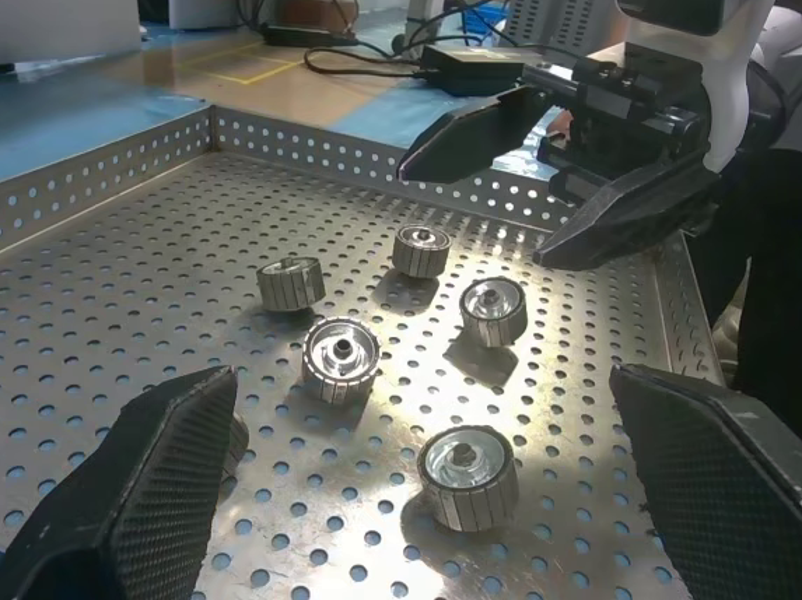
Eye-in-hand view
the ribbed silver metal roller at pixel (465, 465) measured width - 4 cm
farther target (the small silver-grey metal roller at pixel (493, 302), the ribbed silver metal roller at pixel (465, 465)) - the small silver-grey metal roller
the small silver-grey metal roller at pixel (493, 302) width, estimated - 3 cm
